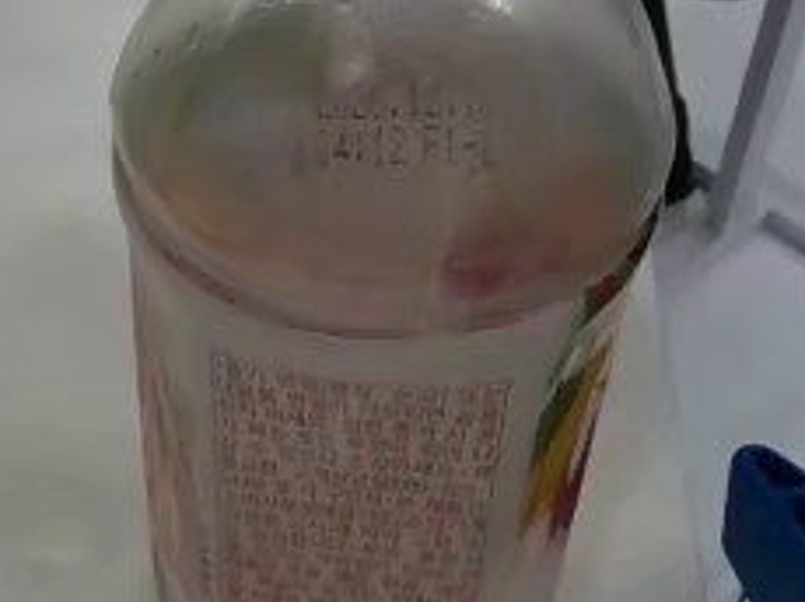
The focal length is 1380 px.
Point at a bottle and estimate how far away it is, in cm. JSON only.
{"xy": [390, 180], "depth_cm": 14.0}
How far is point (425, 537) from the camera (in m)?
0.17
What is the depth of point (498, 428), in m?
0.16
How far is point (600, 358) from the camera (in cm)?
16.7
